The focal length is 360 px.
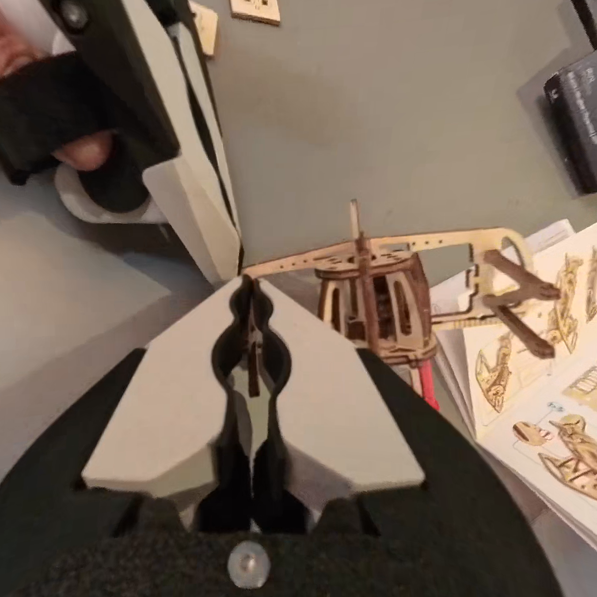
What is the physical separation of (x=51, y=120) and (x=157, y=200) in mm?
35

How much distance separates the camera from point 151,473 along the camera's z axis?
0.199ft

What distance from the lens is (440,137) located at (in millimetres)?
265

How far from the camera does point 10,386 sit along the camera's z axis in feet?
0.41

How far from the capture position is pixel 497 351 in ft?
0.72

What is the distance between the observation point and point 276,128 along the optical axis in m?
0.21

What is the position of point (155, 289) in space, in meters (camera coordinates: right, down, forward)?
(-0.067, -0.004, 0.159)

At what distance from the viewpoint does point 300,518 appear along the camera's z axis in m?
0.16

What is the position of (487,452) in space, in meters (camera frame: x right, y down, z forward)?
(0.109, 0.092, 0.220)

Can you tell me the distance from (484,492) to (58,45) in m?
0.15

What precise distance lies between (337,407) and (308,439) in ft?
0.04

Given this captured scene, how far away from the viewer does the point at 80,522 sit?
0.05 meters

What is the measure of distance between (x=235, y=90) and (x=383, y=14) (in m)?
0.14

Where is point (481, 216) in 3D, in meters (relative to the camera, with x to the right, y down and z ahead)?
(0.122, -0.055, 0.264)

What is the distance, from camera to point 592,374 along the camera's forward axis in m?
0.25

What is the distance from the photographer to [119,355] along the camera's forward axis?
0.14 metres

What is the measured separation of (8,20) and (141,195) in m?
0.06

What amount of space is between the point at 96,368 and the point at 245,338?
0.215 ft
